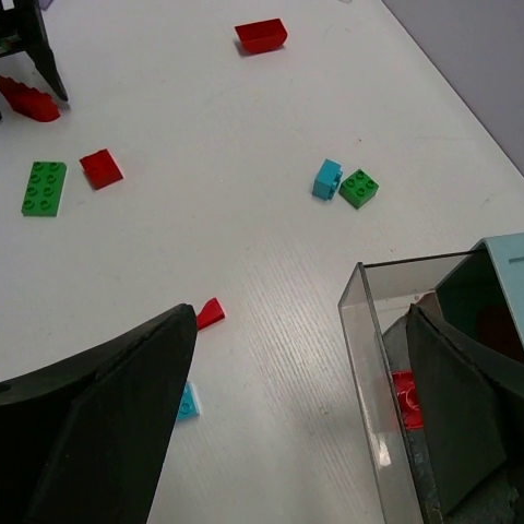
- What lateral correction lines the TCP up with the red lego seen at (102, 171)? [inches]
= left by 9.0
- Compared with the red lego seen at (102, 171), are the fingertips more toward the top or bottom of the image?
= Bottom.
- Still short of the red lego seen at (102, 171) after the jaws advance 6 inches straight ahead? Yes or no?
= Yes.
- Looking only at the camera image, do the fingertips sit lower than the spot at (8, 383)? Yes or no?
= No.
